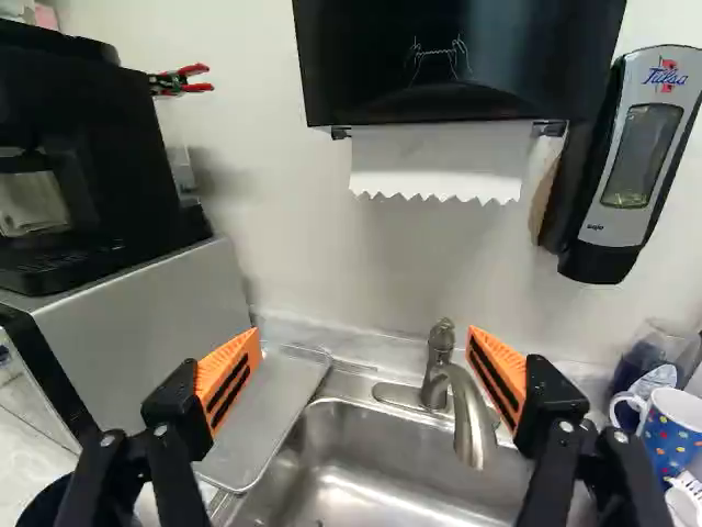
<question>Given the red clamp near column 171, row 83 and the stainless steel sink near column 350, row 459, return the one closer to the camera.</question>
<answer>the red clamp</answer>
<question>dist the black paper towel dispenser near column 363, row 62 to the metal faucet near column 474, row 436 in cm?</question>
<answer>~42.0 cm</answer>
